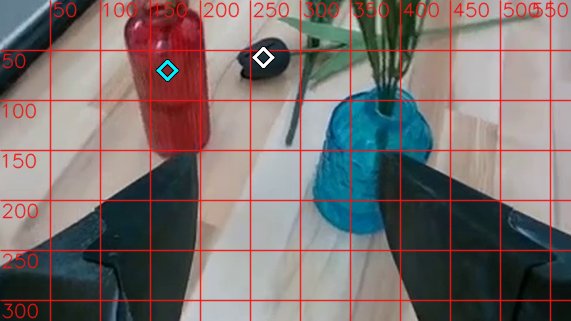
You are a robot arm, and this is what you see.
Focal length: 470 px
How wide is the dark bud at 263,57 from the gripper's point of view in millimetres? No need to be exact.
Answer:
45 mm
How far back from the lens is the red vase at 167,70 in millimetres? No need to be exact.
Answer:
300 mm
